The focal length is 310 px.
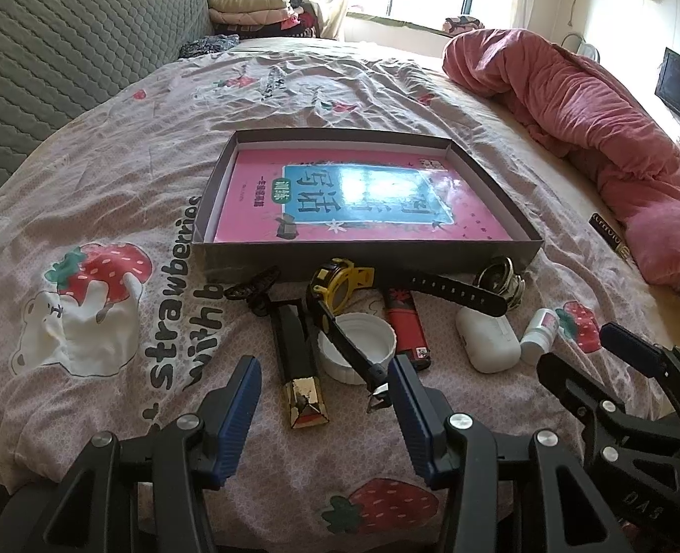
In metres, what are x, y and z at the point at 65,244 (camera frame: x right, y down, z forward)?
(-0.275, -0.035, 0.213)

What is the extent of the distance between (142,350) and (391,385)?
15.8 centimetres

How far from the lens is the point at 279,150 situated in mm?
365

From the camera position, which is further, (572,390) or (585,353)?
(585,353)

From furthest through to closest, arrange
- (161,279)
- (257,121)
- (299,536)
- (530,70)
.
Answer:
1. (530,70)
2. (257,121)
3. (161,279)
4. (299,536)

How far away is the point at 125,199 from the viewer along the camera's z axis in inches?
10.47

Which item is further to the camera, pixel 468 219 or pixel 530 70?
pixel 530 70

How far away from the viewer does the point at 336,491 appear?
0.459 ft

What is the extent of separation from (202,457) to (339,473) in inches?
4.34

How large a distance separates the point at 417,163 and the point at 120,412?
1.370 feet

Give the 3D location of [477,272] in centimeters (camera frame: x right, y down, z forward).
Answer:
(12.5, -0.4, 25.6)

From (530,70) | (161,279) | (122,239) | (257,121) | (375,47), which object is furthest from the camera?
(375,47)

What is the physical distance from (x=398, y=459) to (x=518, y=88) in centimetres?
96.9

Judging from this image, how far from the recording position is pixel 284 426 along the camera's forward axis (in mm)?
159

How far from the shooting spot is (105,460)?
0.164ft

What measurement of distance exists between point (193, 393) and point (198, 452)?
10.9 cm

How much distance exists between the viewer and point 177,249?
0.235 metres

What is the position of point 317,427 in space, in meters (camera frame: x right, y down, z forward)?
(-0.012, 0.088, 0.162)

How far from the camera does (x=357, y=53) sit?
100.0 centimetres

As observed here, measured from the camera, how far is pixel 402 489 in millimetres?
144

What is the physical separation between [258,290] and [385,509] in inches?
6.45

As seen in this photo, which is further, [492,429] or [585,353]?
[585,353]

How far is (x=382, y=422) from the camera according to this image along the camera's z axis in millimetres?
168
